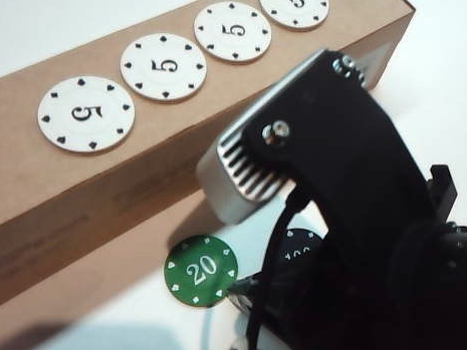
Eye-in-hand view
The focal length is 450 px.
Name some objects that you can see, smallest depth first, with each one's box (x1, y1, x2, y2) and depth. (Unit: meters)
white poker chip: [37, 76, 135, 152]; 0.194 m
white poker chip: [121, 33, 207, 101]; 0.212 m
white poker chip: [194, 1, 271, 62]; 0.229 m
green poker chip: [164, 235, 238, 307]; 0.243 m

